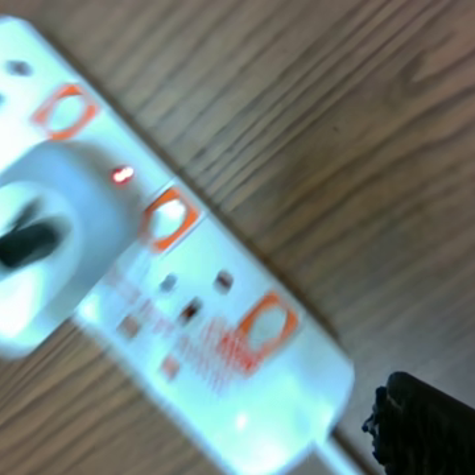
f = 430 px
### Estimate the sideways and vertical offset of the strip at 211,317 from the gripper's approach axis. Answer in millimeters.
13mm right and 22mm down

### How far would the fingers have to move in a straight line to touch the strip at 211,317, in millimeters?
roughly 66mm

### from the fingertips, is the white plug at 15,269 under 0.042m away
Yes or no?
no

